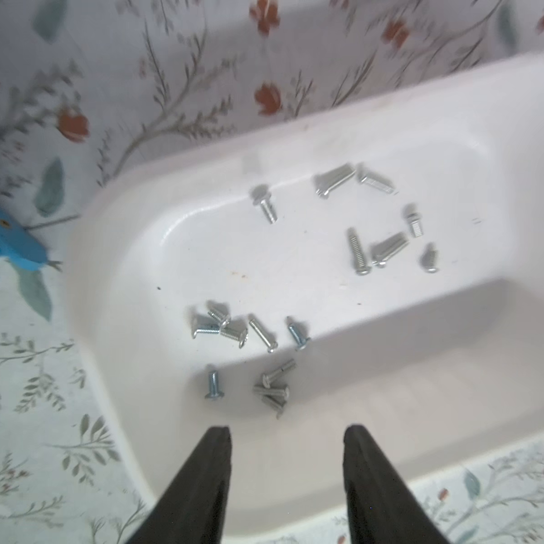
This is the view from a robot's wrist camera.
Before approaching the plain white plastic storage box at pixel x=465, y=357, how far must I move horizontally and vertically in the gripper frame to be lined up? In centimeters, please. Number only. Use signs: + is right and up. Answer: (+11.1, -4.7)
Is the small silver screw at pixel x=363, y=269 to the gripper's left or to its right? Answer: right
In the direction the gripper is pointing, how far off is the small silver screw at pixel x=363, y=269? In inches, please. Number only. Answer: 3.8
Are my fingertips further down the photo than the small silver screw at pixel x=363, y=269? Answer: yes
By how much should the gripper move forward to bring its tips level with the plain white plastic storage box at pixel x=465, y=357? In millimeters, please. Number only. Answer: 88
